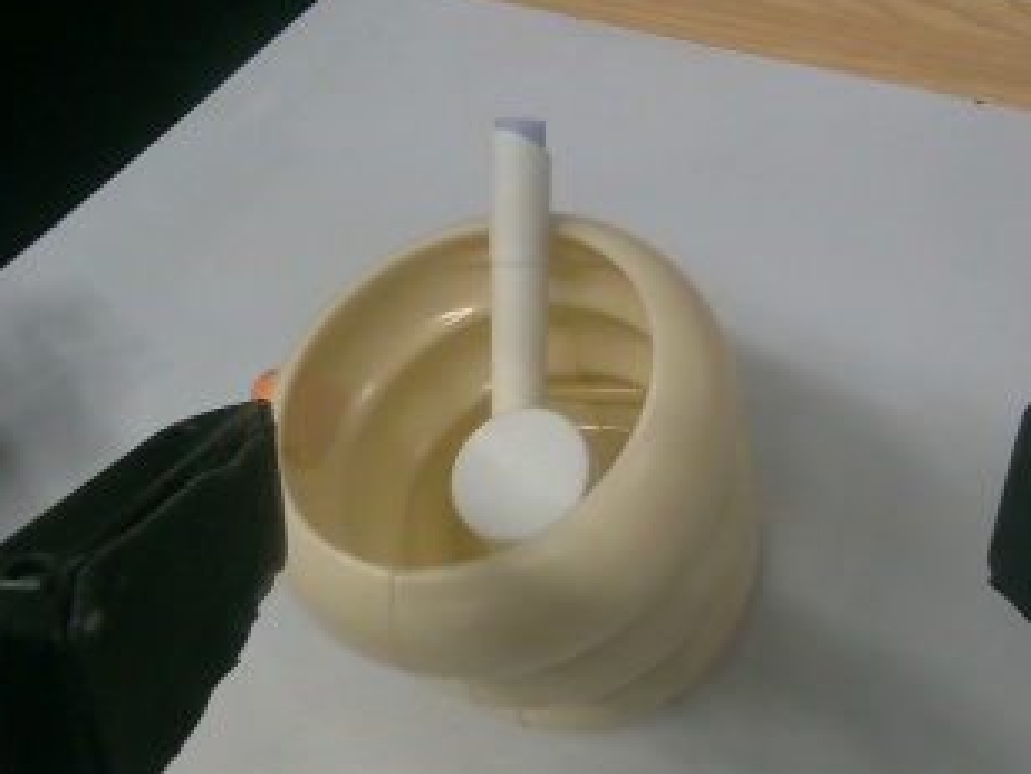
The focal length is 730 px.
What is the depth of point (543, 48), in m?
0.369
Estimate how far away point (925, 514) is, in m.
0.198
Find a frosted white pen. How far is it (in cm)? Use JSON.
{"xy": [520, 222], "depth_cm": 14.6}
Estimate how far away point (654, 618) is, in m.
0.142
